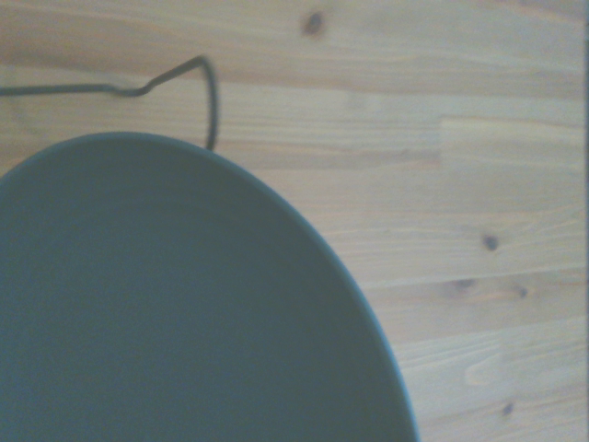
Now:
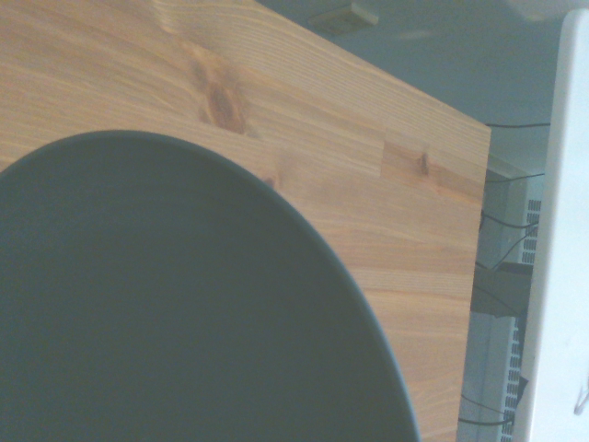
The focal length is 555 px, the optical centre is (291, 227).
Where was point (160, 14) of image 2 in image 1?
out of view
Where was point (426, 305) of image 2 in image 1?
[525, 131]
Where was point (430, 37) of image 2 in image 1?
out of view
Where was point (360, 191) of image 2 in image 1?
[421, 18]
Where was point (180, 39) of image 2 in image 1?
out of view
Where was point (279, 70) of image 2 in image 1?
out of view
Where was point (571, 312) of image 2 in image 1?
out of view
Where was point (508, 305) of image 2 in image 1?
out of view
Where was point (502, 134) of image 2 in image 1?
out of view
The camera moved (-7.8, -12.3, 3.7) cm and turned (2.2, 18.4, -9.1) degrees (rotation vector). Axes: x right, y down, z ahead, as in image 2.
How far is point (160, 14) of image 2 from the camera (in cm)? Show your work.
In image 1: out of view, so can't triangulate
Depth ≈ 32.6 cm
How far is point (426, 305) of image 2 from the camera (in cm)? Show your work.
In image 1: (525, 131)
Lens distortion: small
Without the rotation = (525, 131) rotated by (-2.2, -18.4, 9.1) degrees = (344, 181)
Parallax in y = 181 - 305 = -124 px
Pixels from centre = 181 - 227 = -46 px
Depth = (focal length · move down - pixels from centre · move ahead) / parallax = (555 · (-12.3) - (-46) · 3.7) / (-124) = (-6826.5 - (-170.2)) / (-124) = -6656.3 / (-124) = 53.7 cm
